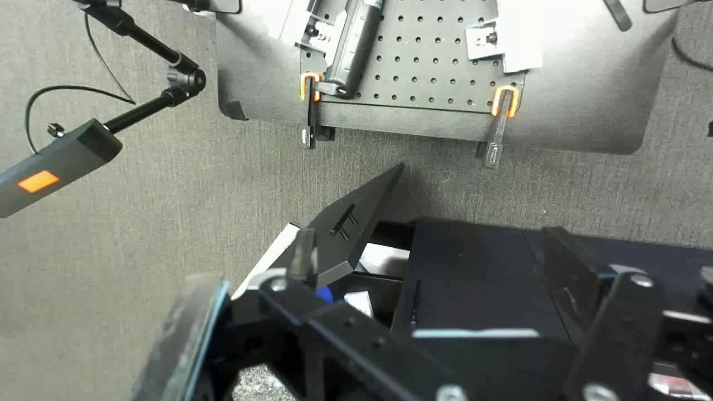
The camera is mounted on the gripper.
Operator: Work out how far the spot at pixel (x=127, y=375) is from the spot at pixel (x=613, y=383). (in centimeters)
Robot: They're about 238.6 cm apart.
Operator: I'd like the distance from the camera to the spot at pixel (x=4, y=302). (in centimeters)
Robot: Maybe 203.6 cm.
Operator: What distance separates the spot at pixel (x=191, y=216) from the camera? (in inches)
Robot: The depth is 63.4 in.
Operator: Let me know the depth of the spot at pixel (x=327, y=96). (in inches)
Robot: Depth: 23.2 in.
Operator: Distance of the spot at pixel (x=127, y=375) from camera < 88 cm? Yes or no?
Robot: no
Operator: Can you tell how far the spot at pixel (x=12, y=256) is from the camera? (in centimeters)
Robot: About 192.8 cm from the camera.
